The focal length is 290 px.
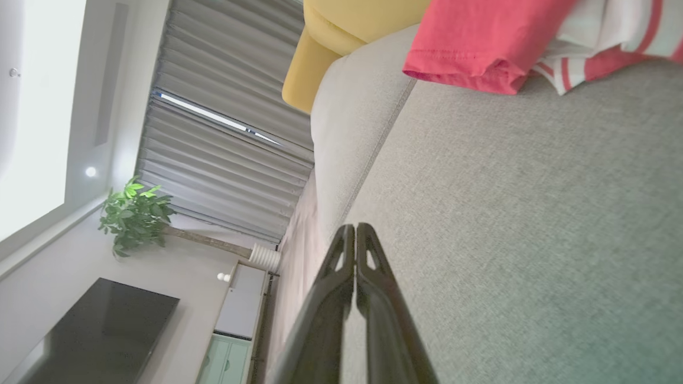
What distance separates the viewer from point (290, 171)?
3.88 metres

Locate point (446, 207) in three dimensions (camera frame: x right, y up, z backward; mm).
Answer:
(77, -12, -210)

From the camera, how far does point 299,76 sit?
262.2 centimetres

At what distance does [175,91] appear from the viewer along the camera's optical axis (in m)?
3.41

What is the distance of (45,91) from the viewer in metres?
2.40

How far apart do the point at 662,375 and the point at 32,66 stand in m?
3.42

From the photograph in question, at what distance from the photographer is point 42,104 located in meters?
2.42

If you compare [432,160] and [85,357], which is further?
[85,357]

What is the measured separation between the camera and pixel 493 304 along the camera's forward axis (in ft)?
0.49

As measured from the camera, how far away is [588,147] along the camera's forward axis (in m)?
0.13

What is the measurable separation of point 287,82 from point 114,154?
248.3 cm

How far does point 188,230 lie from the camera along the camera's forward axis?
11.242ft

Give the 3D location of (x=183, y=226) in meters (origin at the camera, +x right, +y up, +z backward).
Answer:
(-2.040, -0.445, -3.782)

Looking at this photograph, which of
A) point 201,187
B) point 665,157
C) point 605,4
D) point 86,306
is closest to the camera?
point 665,157

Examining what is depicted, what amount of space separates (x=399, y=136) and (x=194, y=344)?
2789 millimetres

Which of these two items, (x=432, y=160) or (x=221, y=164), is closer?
(x=432, y=160)

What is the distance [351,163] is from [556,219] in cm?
52.0

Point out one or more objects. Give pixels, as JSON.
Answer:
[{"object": "garment", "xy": [505, 28]}]
